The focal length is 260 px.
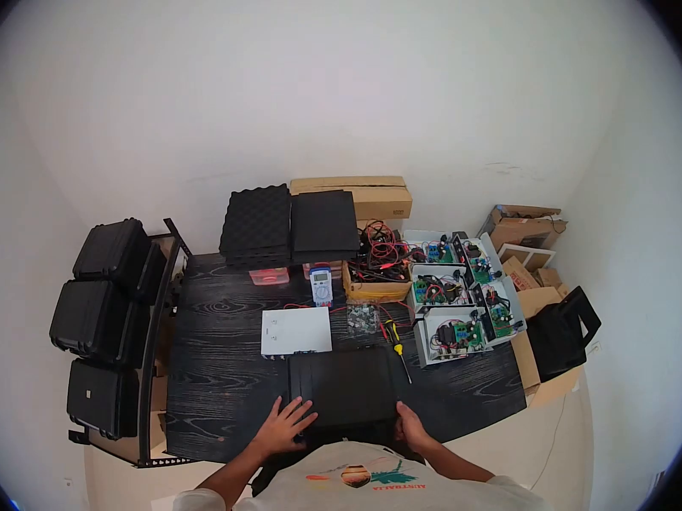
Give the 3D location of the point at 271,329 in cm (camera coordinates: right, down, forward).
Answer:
(-20.5, 21.8, 73.3)

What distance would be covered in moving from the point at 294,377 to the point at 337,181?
0.89m

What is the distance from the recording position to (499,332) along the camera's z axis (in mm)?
735

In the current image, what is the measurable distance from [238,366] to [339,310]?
37.1 centimetres

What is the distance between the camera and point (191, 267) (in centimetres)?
94.5

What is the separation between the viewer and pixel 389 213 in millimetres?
1195

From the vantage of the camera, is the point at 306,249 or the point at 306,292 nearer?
the point at 306,249

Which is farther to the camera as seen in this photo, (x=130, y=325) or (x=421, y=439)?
(x=130, y=325)

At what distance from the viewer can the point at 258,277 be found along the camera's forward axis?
87.9 cm

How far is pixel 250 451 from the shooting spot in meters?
0.44

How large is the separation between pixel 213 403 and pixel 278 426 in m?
0.29

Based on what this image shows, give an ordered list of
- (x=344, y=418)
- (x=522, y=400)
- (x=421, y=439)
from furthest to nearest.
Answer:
(x=522, y=400), (x=344, y=418), (x=421, y=439)

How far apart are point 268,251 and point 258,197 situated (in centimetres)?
19.8

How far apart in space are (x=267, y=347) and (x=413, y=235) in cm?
62.3

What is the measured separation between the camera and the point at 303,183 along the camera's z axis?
46.99 inches

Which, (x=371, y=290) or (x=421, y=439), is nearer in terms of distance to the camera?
(x=421, y=439)

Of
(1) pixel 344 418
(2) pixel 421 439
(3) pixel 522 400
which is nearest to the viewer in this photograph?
(2) pixel 421 439

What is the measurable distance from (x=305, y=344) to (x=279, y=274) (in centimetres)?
27.3

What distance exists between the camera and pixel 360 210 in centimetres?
114.6

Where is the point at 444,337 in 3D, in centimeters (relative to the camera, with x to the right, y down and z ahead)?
(31.0, 24.3, 70.9)

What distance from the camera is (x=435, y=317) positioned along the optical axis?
75.1 centimetres

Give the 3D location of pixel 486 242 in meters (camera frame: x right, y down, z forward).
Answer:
(0.565, -0.052, 0.901)

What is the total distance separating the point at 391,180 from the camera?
1.24 metres
